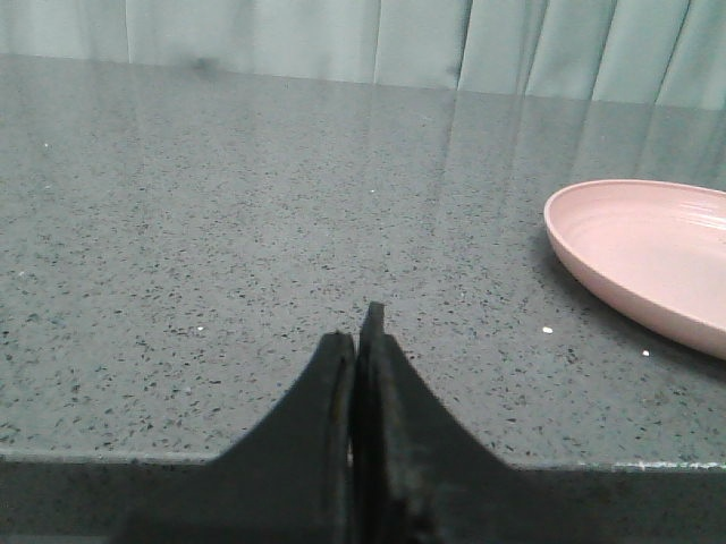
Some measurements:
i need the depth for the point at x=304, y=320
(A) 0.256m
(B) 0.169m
A
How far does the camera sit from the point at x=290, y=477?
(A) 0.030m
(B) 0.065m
B
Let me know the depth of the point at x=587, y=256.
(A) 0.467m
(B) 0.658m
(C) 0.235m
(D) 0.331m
D
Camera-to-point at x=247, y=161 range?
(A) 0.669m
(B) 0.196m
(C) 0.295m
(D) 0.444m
D
